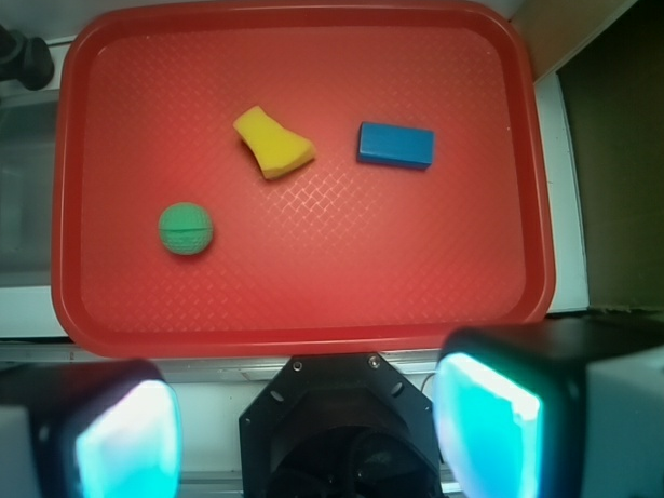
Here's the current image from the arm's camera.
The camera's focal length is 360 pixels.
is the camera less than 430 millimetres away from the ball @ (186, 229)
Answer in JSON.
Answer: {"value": true}
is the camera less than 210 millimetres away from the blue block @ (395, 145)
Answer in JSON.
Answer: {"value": false}
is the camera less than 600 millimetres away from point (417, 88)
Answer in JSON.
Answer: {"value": true}
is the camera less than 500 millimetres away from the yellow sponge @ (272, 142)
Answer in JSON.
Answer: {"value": true}
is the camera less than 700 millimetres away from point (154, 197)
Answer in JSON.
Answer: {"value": true}
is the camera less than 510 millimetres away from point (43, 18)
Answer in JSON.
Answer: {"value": true}
